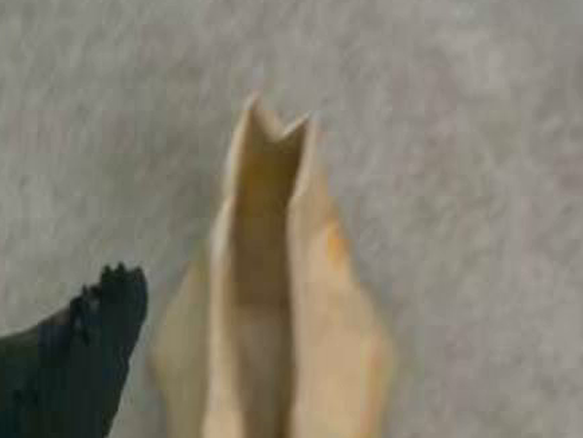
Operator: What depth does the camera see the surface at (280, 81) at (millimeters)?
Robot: Estimated at 288 millimeters.
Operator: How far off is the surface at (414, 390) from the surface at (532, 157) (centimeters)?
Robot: Somewhere around 11.9 centimeters.
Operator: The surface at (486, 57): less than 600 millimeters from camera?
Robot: yes
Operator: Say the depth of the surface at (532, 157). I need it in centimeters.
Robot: I'd say 32.9 centimeters.
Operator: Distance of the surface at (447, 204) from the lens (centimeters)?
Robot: It's about 30.5 centimeters away.
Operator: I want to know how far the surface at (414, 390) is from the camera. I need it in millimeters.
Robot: About 277 millimeters.
